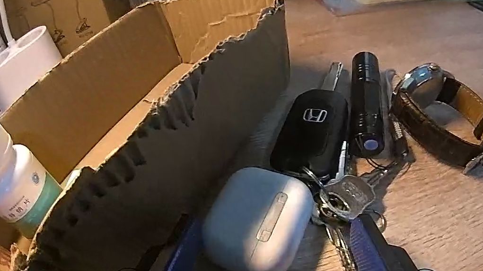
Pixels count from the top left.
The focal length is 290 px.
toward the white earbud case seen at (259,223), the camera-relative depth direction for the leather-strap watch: closer
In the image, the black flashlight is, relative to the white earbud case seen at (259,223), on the right.
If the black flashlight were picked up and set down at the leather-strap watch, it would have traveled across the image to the right.
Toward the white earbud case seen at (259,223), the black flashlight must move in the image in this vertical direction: down.
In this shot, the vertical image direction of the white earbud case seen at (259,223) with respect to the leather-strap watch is down.
